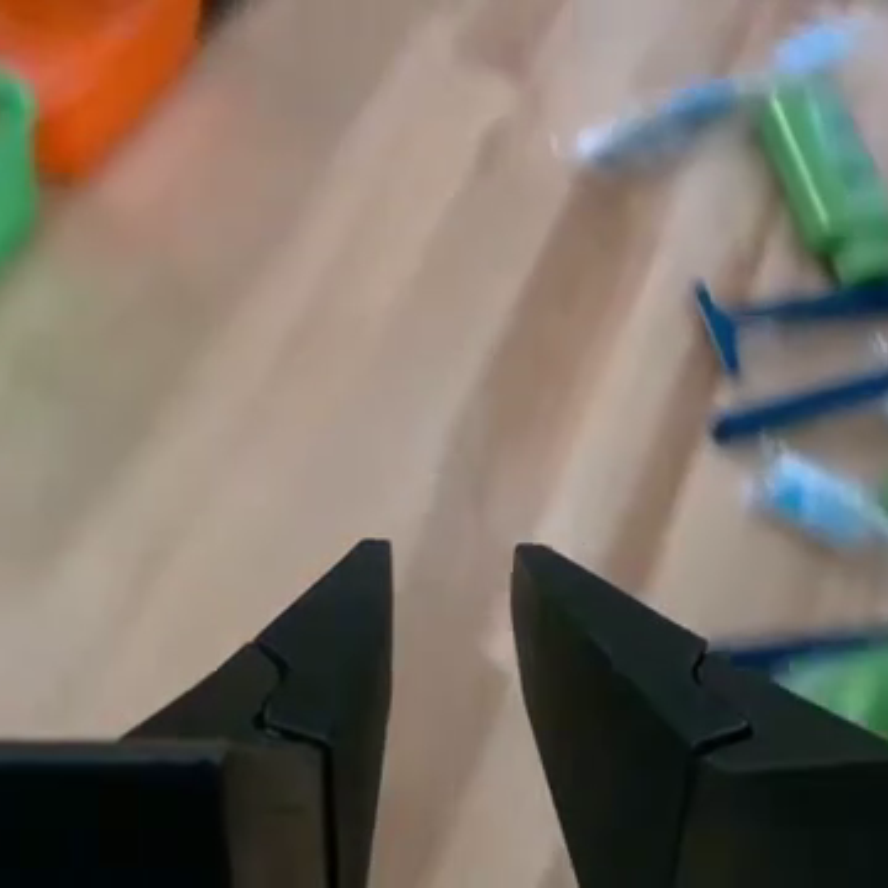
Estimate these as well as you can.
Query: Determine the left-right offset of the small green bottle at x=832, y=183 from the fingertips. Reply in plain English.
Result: 18.0 centimetres right to line up with the small green bottle at x=832, y=183.
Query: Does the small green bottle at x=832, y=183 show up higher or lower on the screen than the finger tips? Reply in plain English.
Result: The small green bottle at x=832, y=183 is higher in the image.
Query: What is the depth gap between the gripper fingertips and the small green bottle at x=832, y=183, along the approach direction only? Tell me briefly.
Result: Roughly 25.8 centimetres ahead of the tips.
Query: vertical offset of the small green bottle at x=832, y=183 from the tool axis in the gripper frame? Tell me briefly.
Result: Should be 4.7 centimetres up.
